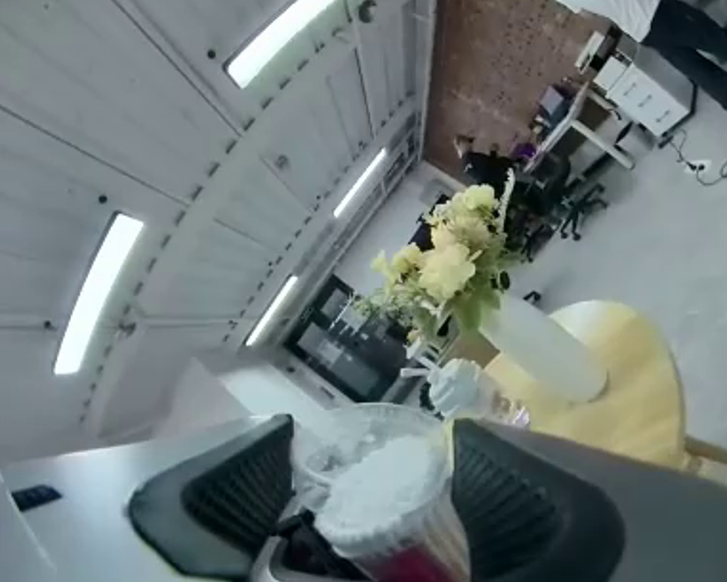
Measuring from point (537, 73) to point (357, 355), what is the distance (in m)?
4.513

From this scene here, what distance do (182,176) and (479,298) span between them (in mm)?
2412

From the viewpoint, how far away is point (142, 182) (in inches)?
65.34

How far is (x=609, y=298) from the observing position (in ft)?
4.694

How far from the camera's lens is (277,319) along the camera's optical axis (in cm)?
472.4

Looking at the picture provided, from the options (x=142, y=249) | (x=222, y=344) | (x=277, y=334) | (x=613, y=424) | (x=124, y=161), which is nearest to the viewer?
(x=613, y=424)

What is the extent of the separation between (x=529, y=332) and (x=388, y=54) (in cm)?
396.5

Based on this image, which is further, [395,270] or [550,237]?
[550,237]

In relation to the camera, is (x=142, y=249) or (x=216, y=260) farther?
(x=216, y=260)

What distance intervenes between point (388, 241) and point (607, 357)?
440.7cm

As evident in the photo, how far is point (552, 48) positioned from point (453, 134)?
239.3cm

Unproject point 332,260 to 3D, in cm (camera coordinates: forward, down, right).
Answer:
(466.9, -49.9, -49.9)

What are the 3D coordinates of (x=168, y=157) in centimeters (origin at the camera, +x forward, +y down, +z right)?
(172.6, -94.4, -139.9)

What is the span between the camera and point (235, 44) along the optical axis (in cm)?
152.1

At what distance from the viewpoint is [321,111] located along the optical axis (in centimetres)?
279.5

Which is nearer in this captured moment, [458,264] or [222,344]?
[458,264]

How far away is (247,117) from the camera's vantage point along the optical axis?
2.075m

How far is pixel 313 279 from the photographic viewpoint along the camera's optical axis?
470.5 cm

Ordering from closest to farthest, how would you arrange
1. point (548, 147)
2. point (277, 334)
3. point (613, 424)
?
point (613, 424) → point (548, 147) → point (277, 334)

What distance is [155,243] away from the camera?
2.088 meters

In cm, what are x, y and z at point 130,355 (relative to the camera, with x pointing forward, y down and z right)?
(227.1, 62.2, -218.6)

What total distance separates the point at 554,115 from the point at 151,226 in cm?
386.7

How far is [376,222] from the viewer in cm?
467.6
